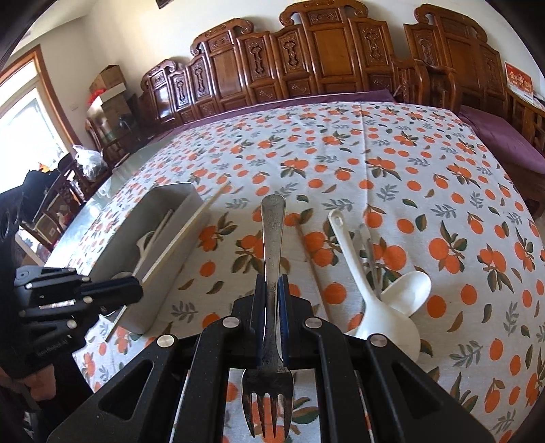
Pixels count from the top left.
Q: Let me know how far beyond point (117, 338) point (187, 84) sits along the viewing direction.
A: 41.7 inches
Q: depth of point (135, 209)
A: 11.3 inches
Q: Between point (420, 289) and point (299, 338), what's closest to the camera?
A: Point (299, 338)
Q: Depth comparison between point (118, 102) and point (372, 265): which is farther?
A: Point (118, 102)
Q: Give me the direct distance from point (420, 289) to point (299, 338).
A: 4.9 inches
